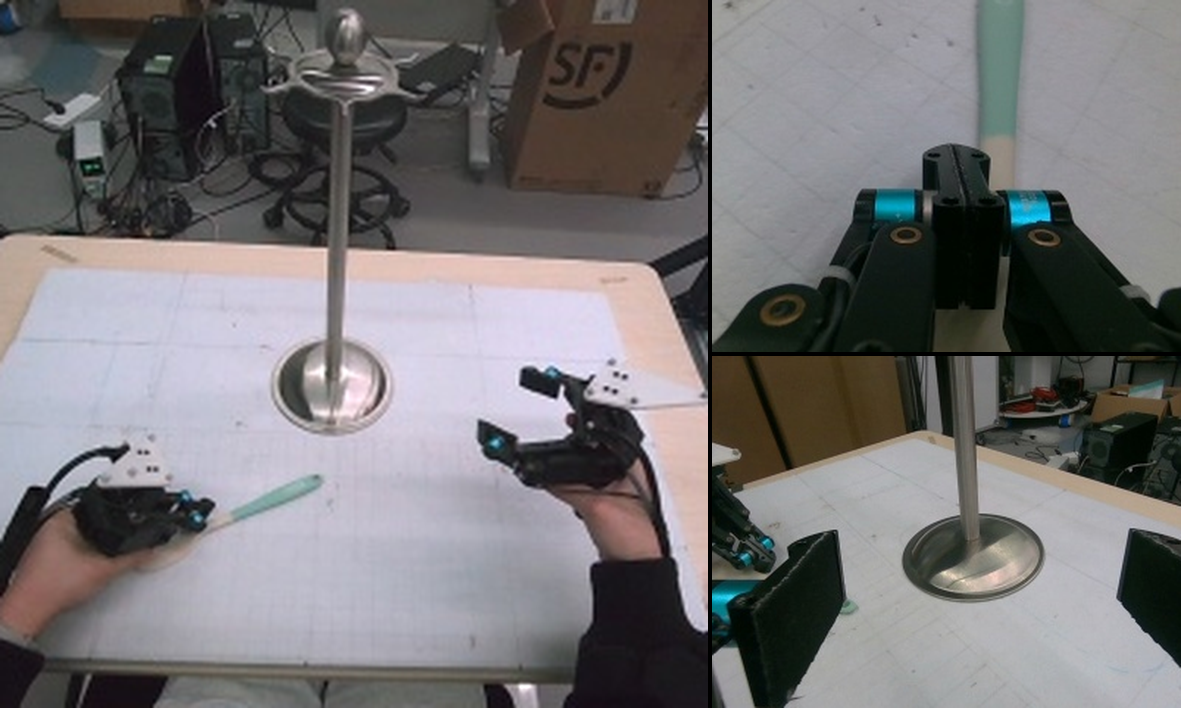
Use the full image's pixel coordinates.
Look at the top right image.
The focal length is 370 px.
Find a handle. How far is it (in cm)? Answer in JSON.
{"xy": [1001, 50], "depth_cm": 14.2}
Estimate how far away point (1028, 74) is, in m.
0.14
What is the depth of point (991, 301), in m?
0.08
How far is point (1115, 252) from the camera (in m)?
0.11
